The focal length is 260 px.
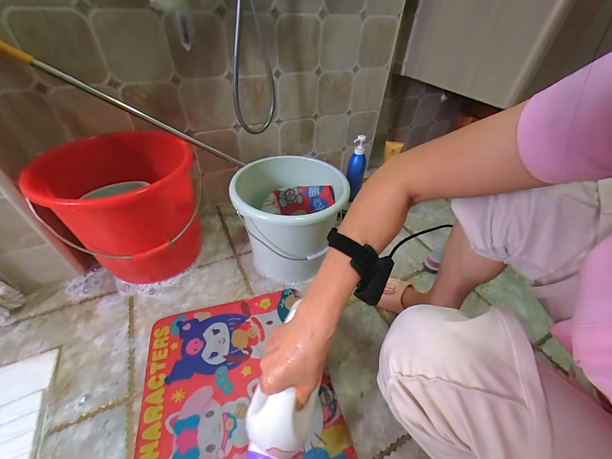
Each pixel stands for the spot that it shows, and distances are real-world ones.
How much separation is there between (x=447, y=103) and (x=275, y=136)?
0.993 meters

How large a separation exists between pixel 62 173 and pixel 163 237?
15.42 inches

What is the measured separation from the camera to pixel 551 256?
1.076 ft

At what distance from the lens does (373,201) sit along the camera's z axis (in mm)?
341

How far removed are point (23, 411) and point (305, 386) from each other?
61.0 cm

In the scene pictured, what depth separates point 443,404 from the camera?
24.8 centimetres

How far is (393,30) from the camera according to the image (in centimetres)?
91.8

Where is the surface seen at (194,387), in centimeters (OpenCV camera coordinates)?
(-24.1, 34.1, 56.0)

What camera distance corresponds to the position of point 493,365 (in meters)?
0.246

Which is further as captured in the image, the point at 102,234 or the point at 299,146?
the point at 299,146

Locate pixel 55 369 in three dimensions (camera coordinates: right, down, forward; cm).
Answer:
(-55.5, 30.9, 57.5)

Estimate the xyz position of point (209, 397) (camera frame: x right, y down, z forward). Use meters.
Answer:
(-0.202, 0.354, 0.546)

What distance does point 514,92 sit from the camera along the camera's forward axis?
2.483 feet

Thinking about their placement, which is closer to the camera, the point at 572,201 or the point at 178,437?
the point at 572,201

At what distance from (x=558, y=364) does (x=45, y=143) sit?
139.1 centimetres

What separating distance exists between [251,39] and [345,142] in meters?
0.564

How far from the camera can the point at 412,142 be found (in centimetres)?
145.2

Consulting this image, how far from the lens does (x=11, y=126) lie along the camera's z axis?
2.005 ft

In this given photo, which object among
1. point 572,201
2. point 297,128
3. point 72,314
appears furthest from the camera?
point 297,128

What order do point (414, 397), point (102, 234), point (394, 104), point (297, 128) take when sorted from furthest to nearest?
point (394, 104)
point (297, 128)
point (102, 234)
point (414, 397)

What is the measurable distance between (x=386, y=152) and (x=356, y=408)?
3.059 feet

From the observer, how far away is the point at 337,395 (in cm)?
56.0
